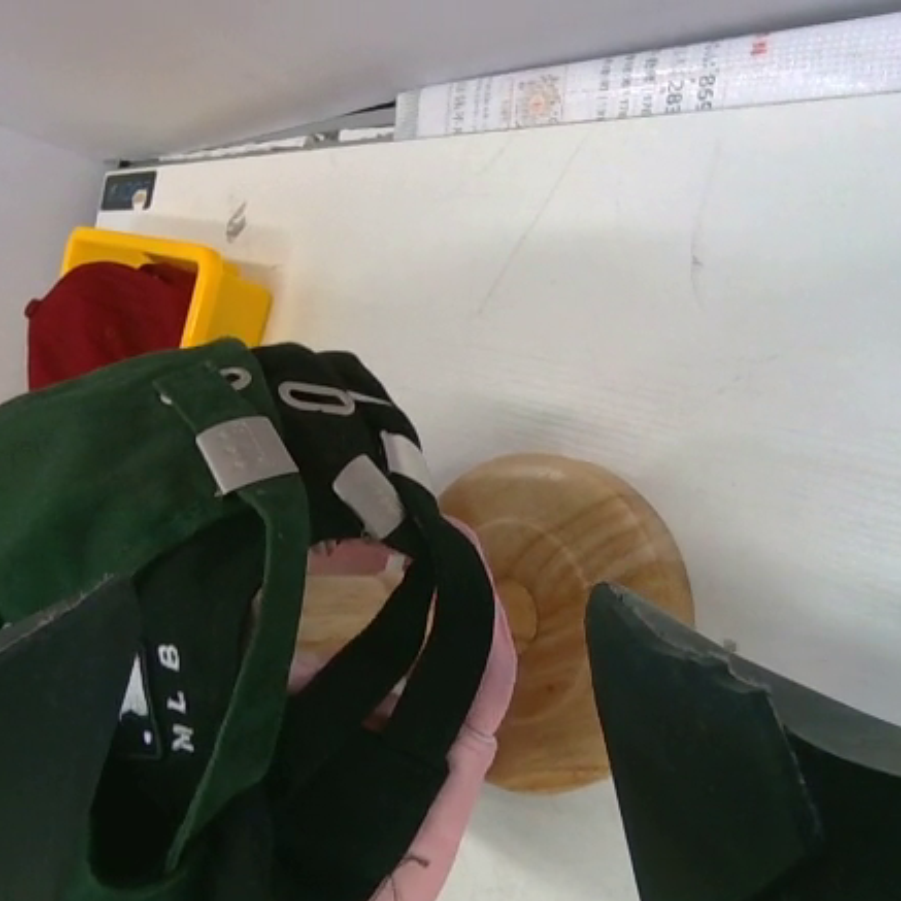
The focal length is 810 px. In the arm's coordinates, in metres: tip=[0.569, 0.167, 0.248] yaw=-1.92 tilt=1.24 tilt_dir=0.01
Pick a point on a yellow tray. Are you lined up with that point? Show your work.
Yellow tray: at (231, 308)
Spot straight below the gripper: (795, 637)
Error right in the picture ≈ -0.324 m
Error up in the picture ≈ 0.225 m
Picture right, in the arm's axes = (cos(yaw), sin(yaw)) = (cos(-1.92), sin(-1.92)) = (-0.342, -0.940)
Picture up, in the arm's axes = (-sin(yaw), cos(yaw)) = (0.940, -0.342)
Move = error right * picture right + error up * picture up = -0.324 * (-0.342, -0.940) + 0.225 * (0.940, -0.342) = (0.322, 0.228) m
Target = tip + move = (0.569, 0.167) + (0.322, 0.228) = (0.891, 0.395) m
Length of the move = sqrt(0.322^2 + 0.228^2) = 0.395 m
Lined up (within 0.02 m)? 0.395 >= 0.02, so no
